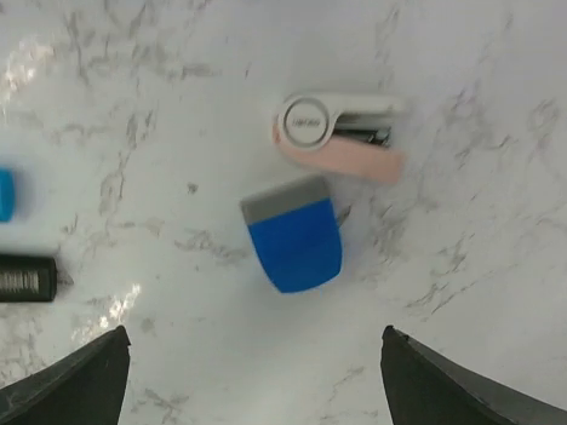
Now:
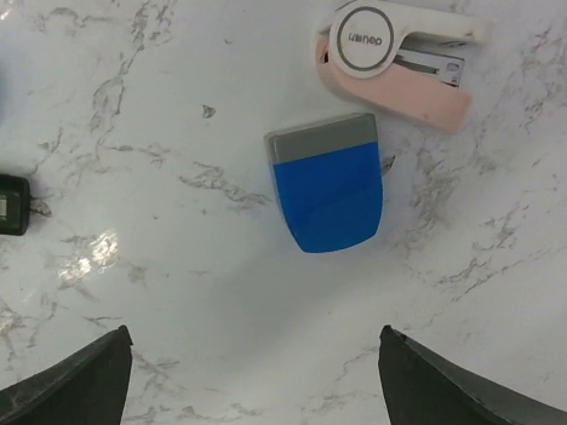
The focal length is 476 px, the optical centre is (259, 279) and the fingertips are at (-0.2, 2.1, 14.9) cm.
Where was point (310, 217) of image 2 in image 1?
[283, 264]
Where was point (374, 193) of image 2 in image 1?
[333, 240]
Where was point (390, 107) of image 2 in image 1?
[336, 170]
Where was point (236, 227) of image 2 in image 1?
[225, 278]
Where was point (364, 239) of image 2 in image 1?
[329, 278]
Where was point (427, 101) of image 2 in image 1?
[365, 162]
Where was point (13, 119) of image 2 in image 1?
[40, 212]
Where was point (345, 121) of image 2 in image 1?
[300, 185]
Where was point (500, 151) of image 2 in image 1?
[441, 192]
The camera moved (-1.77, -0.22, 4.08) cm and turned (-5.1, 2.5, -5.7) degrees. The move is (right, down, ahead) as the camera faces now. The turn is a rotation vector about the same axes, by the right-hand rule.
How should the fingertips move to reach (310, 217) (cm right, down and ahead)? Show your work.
Match in image 1: (283, 264)
Lens distortion: small
Without the rotation = (283, 264) rotated by (5.1, -2.5, 5.7) degrees = (266, 223)
Parallax in x = 266 - 310 = -44 px
Pixels from centre = 266 - 259 = 7 px
Depth = (focal length * move right - pixels from centre * move ahead) / parallax = (476 * (-1.77) - 7 * 4.08) / (-44) = (-842.52 - 28.56) / (-44) = -871.08 / (-44) = 19.8 cm
Right of the camera = (x - centre x) * depth / focal length = (310 - 259) * 19.8 / 476 = 2.1 cm
Down from the camera = (y - centre y) * depth / focal length = (217 - 279) * 19.8 / 476 = -2.6 cm
Offset = (right, down, depth) - fingertips = (2.1, -2.6, 19.8) - (-0.2, 2.1, 14.9) = (2.3, -4.7, 4.9) cm
Between the fingers? no
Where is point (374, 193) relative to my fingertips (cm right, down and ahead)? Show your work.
Match in image 1: (333, 240)
Lens distortion: small
Without the rotation = (333, 240) rotated by (5.1, -2.5, 5.7) degrees = (318, 204)
Parallax in x = 318 - 374 = -56 px
Pixels from centre = 318 - 259 = 59 px
Depth = (focal length * move right - pixels from centre * move ahead) / parallax = (476 * (-1.77) - 59 * 4.08) / (-56) = (-842.52 - 240.72) / (-56) = -1083.24 / (-56) = 19.3 cm
Right of the camera = (x - centre x) * depth / focal length = (374 - 259) * 19.3 / 476 = 4.7 cm
Down from the camera = (y - centre y) * depth / focal length = (193 - 279) * 19.3 / 476 = -3.5 cm
Offset = (right, down, depth) - fingertips = (4.7, -3.5, 19.3) - (-0.2, 2.1, 14.9) = (4.9, -5.6, 4.4) cm
Between the fingers? no
